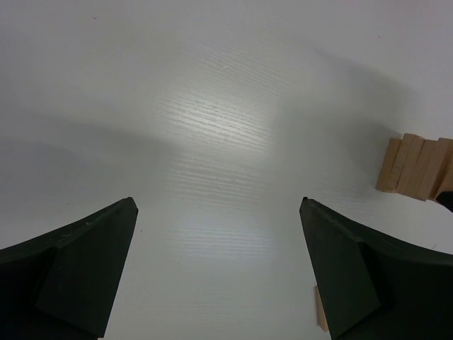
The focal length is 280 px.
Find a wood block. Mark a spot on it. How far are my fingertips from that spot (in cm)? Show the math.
Where the fingertips would meet: at (216, 205), depth ≈ 14.9 cm
Wood block: at (393, 144), depth ≈ 37.2 cm
Forward = object depth − fingertip depth = 37.2 − 14.9 = 22.3 cm
Right of the fingertips ≈ 22.9 cm
Down from the fingertips ≈ -5.3 cm
Straight-line distance = √(forward² + right² + down²) = √(22.3² + 22.9² + (-5.3)²) = 32.4 cm
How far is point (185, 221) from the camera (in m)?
0.290
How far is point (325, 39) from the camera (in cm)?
30.3
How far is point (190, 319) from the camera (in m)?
0.322
